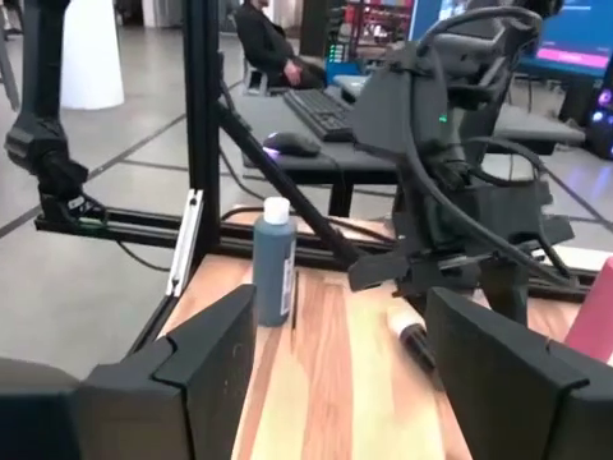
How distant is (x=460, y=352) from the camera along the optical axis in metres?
0.087

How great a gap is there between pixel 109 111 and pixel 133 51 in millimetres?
2005

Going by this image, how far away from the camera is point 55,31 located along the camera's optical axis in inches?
22.46

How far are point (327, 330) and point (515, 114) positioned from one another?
0.872m

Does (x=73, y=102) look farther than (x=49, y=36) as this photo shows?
Yes

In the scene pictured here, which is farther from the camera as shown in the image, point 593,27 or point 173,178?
point 173,178

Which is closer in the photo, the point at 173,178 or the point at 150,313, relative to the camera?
the point at 150,313

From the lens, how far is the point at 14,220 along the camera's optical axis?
2.232m

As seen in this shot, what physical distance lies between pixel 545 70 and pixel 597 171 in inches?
144.14

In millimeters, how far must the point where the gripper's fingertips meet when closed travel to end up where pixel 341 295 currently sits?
486

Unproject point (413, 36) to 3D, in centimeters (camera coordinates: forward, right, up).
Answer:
(123.3, 31.7, 57.5)

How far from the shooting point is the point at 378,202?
8.613 ft

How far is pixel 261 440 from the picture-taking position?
0.387 m

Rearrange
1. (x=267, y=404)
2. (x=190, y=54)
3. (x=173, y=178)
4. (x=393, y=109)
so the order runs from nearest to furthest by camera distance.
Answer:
(x=393, y=109)
(x=267, y=404)
(x=190, y=54)
(x=173, y=178)

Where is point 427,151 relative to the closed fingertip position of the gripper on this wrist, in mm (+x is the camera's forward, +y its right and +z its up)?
(186, 76, 75)

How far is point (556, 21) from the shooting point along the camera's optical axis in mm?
784

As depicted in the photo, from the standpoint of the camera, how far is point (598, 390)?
0.192 feet

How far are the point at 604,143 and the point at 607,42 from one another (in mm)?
4114

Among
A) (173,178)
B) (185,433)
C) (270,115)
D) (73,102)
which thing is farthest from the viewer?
(73,102)

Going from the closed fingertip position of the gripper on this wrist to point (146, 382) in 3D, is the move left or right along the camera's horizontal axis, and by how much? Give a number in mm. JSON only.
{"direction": "left", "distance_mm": 33}

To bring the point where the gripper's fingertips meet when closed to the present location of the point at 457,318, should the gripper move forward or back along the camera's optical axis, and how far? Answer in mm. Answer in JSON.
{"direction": "back", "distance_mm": 21}

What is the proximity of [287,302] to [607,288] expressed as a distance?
0.364m

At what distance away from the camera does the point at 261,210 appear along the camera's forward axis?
780mm

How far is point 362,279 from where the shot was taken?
305 millimetres

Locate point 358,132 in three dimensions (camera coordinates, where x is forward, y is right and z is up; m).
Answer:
(0.287, 0.036, 0.067)

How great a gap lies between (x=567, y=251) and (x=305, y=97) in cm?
82.8

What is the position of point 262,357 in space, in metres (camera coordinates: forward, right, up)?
(0.475, -0.050, -0.145)
